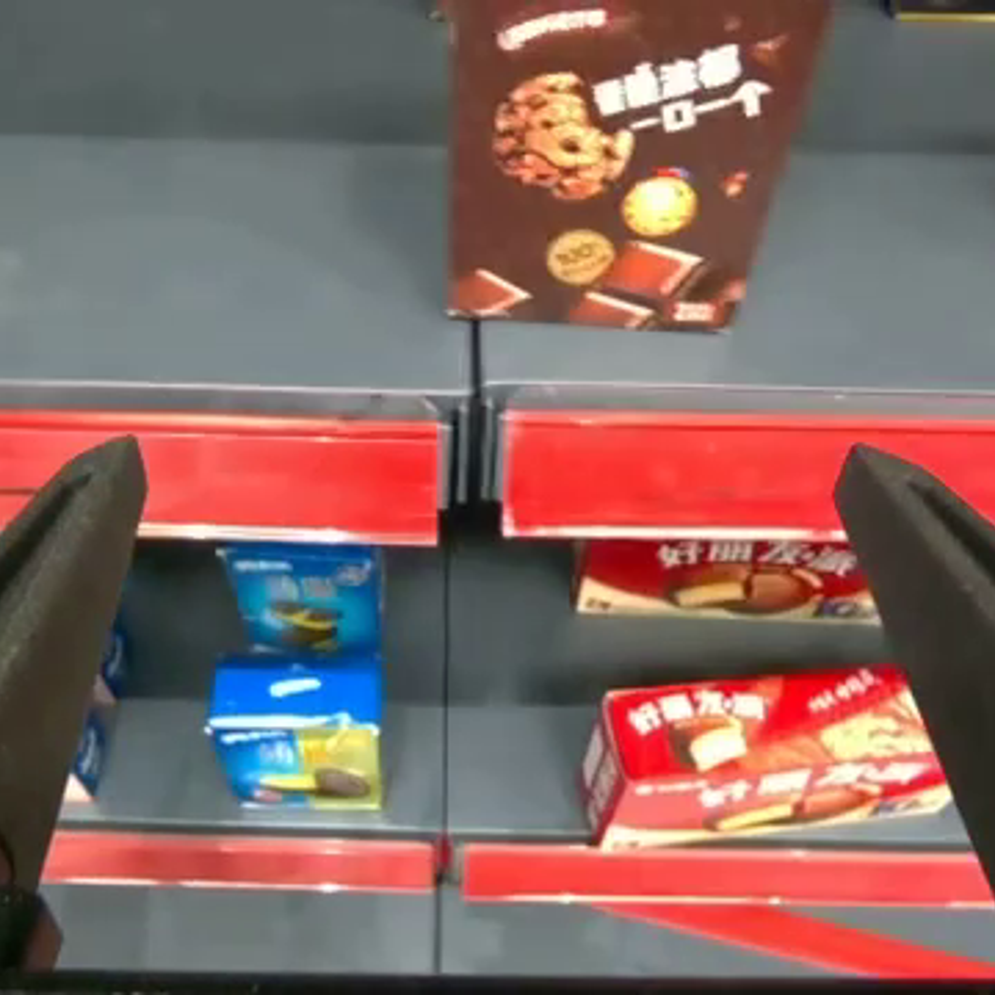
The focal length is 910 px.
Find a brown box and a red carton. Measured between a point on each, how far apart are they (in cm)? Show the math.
Brown box: pixel (631, 98), depth ≈ 24.5 cm
Red carton: pixel (722, 758), depth ≈ 50.3 cm
Difference across the image ≈ 27.6 cm
Depth difference = 50.3 − 24.5 = 25.8 cm
Total distance = √(difference across the image² + depth difference²) = √(27.6² + 25.8²) = 37.8 cm
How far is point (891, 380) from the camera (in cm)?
27.6
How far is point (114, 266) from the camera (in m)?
0.316
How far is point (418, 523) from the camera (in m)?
0.293
